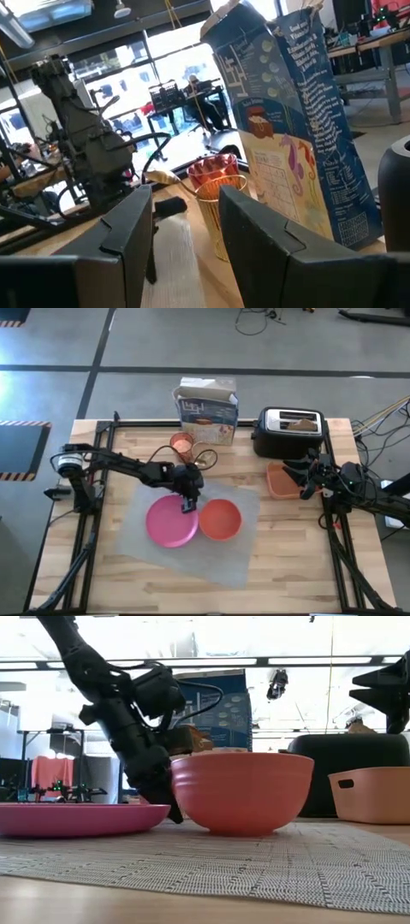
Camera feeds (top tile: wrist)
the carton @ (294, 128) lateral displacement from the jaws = 119 millimetres to the right
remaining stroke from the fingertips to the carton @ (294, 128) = 173 millimetres
